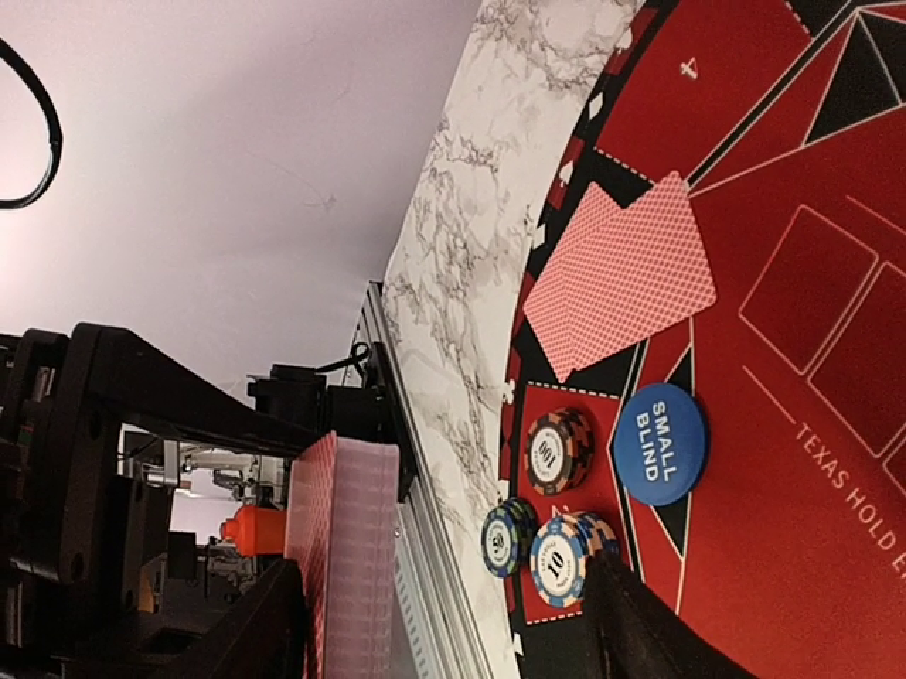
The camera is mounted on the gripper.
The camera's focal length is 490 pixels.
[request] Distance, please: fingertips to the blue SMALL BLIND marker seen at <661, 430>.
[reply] ~11.8 centimetres
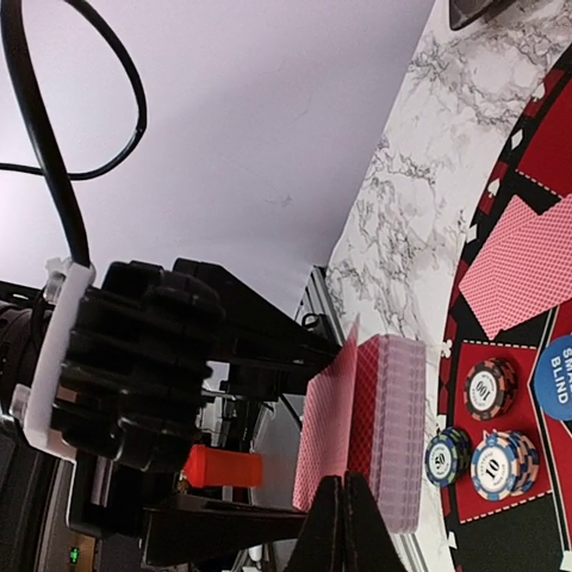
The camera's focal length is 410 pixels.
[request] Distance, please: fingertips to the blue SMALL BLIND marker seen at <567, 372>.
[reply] ~16.8 centimetres
